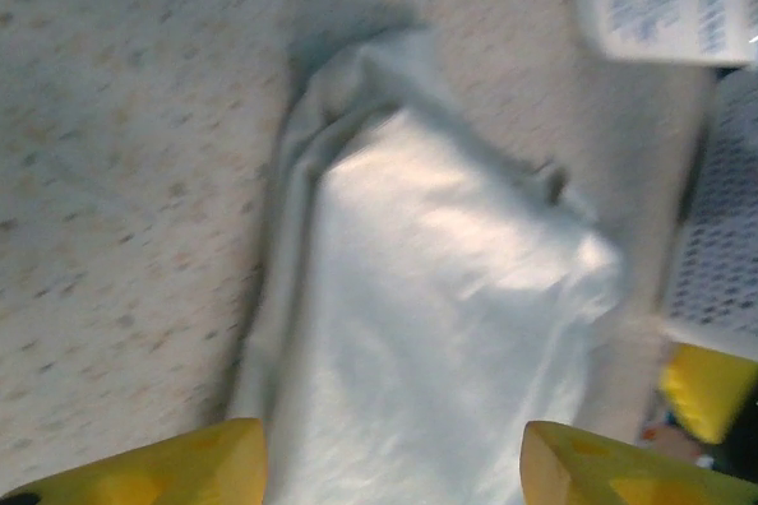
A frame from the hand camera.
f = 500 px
State whether the white fabric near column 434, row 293 appears left or right of the gripper.
right
Along the approach direction, how far is the white fabric past the fingertips (cm)? Number only.
9.8
